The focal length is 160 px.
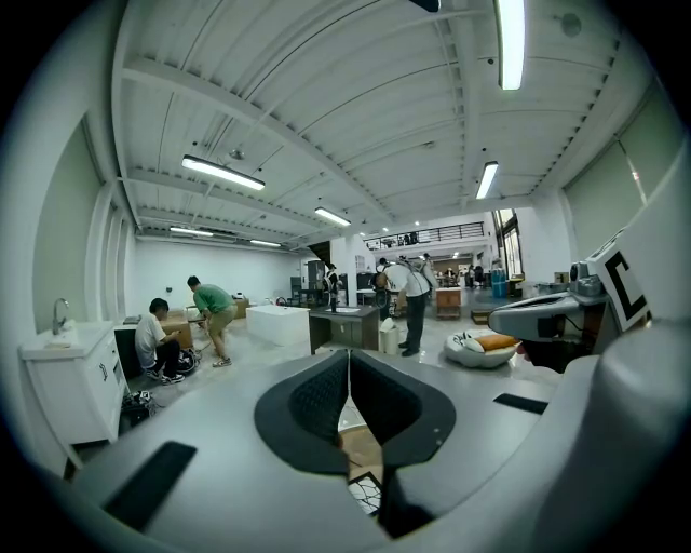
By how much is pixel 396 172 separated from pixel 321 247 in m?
3.787

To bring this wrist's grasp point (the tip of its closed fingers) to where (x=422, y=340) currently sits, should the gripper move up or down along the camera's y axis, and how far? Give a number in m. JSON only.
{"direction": "down", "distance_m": 1.189}

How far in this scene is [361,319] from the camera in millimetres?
1688

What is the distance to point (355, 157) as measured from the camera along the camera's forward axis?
2.172m

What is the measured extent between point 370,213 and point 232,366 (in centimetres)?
448.2

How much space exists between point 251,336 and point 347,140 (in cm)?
405.8

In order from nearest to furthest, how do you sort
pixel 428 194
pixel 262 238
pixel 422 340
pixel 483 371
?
pixel 483 371, pixel 422 340, pixel 428 194, pixel 262 238

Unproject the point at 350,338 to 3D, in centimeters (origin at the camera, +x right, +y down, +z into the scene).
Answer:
(5.9, 97.5, 223.7)

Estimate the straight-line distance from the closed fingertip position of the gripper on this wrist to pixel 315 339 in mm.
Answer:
2236

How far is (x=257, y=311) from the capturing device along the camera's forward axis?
10.410 feet

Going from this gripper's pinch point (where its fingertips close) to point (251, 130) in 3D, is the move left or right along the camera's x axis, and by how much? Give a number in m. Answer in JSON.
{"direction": "left", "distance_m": 0.999}

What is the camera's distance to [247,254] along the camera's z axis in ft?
17.351

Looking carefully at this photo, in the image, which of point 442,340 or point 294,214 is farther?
point 294,214

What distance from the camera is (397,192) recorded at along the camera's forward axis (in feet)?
10.722

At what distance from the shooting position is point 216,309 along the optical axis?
6.126 feet

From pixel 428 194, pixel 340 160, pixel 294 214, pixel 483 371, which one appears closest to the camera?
pixel 483 371

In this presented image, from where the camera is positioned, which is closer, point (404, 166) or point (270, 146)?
point (270, 146)

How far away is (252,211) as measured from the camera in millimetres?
3656

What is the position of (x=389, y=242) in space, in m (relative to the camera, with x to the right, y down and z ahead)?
(1.633, -1.079, 6.034)

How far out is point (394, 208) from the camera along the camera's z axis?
4.128 meters

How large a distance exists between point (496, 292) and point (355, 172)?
5.599m

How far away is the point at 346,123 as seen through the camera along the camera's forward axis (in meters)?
1.545

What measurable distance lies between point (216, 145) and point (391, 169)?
104.46 inches

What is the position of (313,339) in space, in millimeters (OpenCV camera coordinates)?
(-440, 932, 2083)

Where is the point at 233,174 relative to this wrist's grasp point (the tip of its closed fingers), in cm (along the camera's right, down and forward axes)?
(-150.6, -134.0, 162.3)

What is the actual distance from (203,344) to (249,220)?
11.078 feet
